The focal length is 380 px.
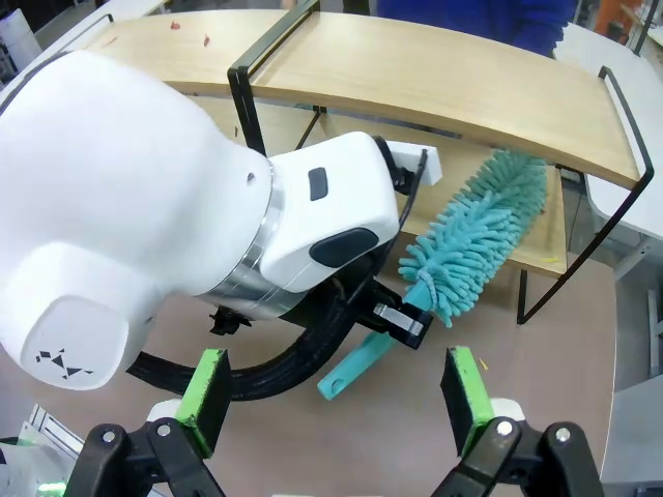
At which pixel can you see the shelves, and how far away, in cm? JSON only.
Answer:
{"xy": [414, 72], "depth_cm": 33.3}

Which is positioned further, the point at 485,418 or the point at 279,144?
the point at 279,144

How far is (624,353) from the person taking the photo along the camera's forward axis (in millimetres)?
1304

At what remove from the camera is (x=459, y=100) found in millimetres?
309

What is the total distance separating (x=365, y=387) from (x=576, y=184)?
189.2cm

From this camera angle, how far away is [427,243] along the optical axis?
1.210ft

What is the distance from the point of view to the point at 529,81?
0.33 meters

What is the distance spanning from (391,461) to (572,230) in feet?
5.58

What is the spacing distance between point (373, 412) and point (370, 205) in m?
0.41

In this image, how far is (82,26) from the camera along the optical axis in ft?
4.50

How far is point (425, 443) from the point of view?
0.47 m

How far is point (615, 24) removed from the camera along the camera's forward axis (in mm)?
1672

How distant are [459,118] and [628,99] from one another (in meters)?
1.15

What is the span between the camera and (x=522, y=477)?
83mm

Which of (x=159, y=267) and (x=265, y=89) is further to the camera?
(x=265, y=89)

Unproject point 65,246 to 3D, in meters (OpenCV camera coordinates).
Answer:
(-0.099, -0.004, 0.115)

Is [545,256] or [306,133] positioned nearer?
[545,256]

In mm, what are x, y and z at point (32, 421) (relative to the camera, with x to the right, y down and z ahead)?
(-552, 306, 479)
